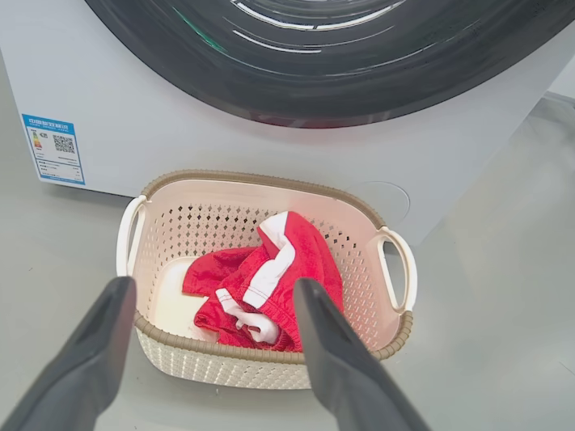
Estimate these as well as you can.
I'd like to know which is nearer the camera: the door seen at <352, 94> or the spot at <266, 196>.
the door seen at <352, 94>
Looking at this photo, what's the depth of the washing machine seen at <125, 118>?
approximately 45.2 cm
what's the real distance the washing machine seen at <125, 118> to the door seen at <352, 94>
approximately 25.8 cm
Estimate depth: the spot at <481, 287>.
approximately 65.8 cm
